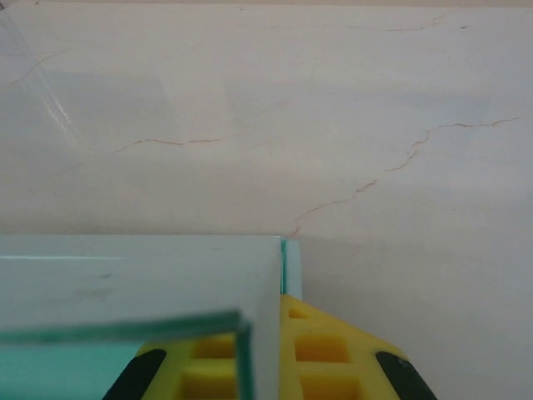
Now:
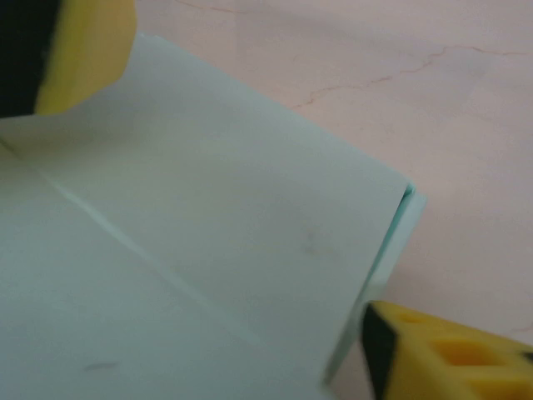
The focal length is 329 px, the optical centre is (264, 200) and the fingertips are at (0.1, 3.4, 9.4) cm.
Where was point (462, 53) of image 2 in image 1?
[448, 132]
